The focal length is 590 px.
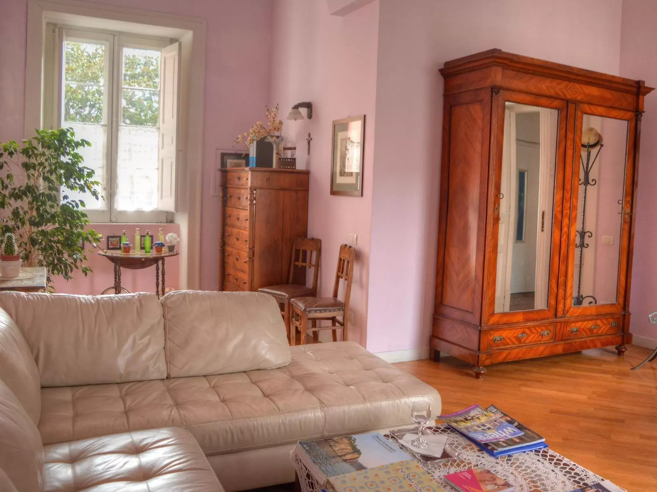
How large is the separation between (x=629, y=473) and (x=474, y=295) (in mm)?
1795

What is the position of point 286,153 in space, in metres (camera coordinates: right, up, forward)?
(-0.44, 0.98, 6.23)

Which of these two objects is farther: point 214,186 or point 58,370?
point 214,186

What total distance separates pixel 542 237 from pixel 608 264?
3.10 ft

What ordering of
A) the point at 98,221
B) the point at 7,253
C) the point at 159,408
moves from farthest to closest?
1. the point at 98,221
2. the point at 7,253
3. the point at 159,408

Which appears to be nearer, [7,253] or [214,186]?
[7,253]

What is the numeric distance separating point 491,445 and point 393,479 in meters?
0.54

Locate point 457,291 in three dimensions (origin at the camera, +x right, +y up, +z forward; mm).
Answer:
(1057, -373, 4847)

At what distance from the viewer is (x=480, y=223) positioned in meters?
4.59

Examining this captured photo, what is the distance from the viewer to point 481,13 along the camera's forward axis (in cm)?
514

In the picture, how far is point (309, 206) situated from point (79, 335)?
135 inches

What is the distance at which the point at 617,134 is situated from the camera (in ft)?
17.1

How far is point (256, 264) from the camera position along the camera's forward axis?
5688mm

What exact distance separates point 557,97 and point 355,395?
3.23 m

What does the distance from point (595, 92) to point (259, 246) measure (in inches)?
129

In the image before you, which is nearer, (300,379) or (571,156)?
(300,379)

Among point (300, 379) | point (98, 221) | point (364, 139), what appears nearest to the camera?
point (300, 379)

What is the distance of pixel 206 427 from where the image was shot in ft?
8.04

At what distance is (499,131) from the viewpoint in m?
4.52

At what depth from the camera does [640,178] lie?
19.4ft

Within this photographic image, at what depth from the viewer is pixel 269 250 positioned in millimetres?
5742

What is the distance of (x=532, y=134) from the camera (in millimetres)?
4699

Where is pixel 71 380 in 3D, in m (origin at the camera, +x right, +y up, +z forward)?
(-1.17, -0.61, 2.68)
